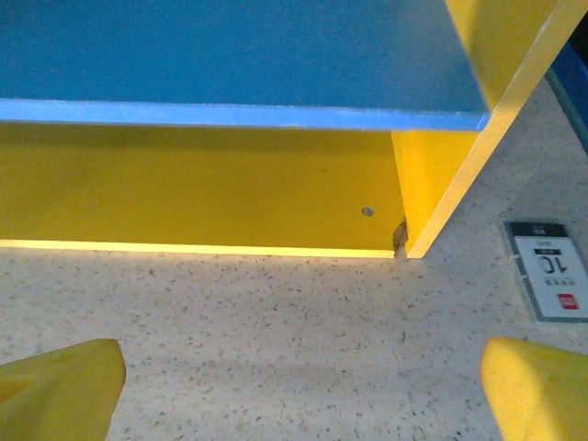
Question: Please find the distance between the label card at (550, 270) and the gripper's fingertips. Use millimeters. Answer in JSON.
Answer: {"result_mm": 260}

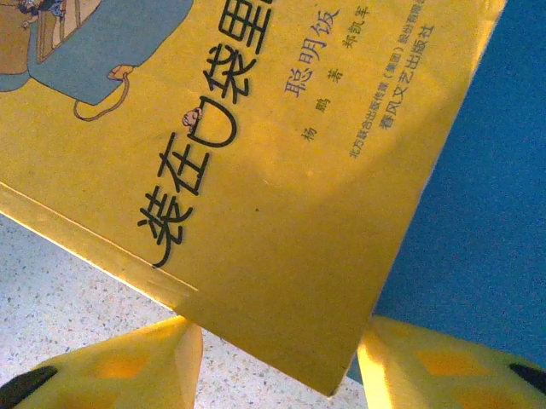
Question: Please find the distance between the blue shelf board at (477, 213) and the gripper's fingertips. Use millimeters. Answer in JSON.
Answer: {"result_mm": 68}

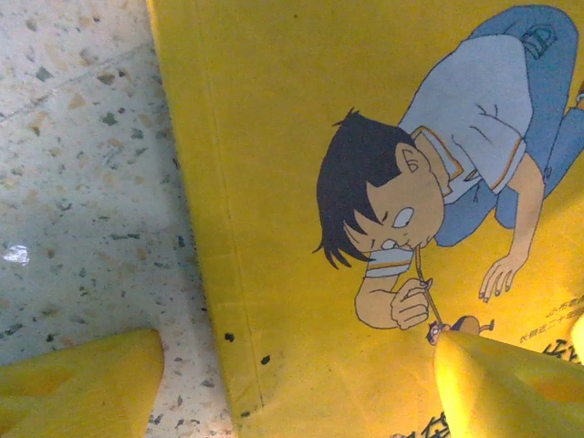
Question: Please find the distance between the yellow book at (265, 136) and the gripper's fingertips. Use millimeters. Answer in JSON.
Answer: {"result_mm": 55}

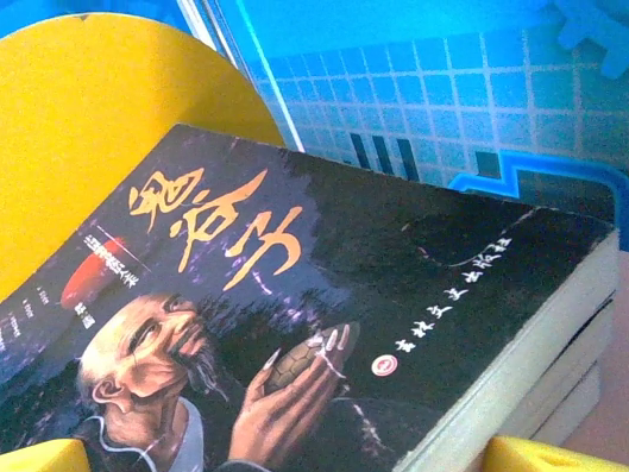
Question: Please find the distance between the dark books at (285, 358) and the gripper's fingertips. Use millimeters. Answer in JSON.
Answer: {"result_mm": 30}

